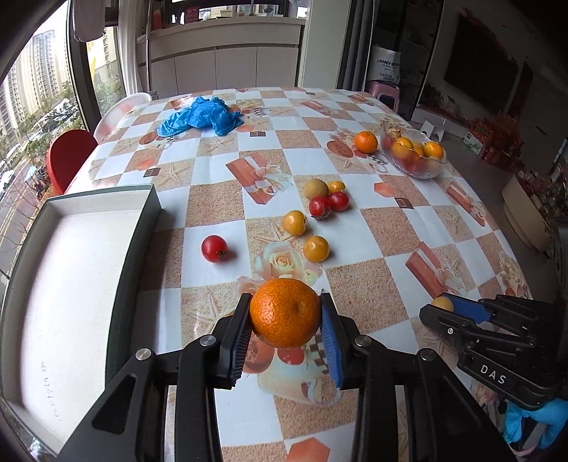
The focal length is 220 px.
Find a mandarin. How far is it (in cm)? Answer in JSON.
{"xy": [285, 312], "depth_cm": 9.7}
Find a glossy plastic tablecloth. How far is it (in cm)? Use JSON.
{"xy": [220, 199], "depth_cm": 23.2}
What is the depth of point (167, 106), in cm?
41.4
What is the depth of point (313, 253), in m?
0.185
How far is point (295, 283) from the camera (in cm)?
11.0
